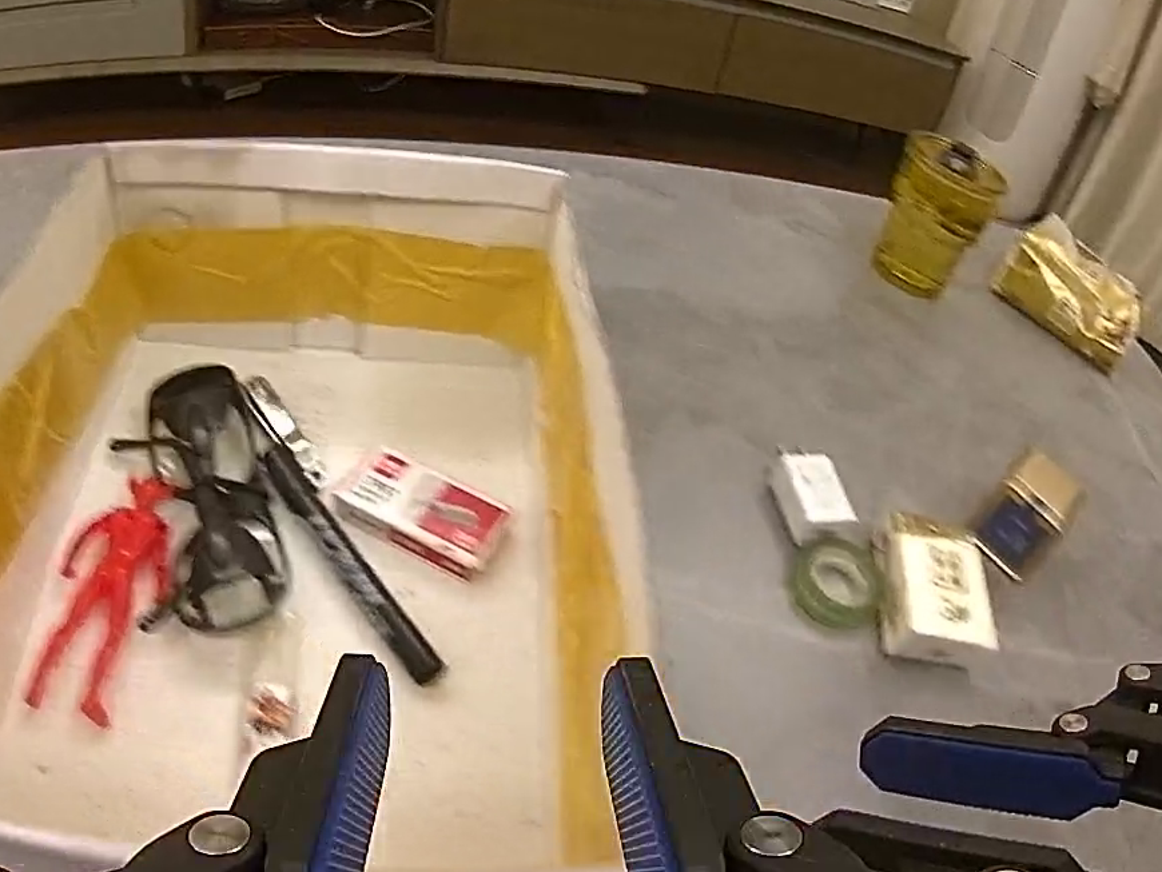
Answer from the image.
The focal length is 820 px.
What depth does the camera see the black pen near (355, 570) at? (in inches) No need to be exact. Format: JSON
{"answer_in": 13}
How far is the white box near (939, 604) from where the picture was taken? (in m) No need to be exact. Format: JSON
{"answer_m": 0.34}
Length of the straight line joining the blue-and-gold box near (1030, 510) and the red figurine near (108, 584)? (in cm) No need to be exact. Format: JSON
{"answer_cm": 45}
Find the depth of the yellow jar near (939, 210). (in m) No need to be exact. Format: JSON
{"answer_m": 0.53}
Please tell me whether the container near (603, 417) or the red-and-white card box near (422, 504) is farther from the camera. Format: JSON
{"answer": "red-and-white card box"}
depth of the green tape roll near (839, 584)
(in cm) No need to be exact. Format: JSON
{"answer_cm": 38}
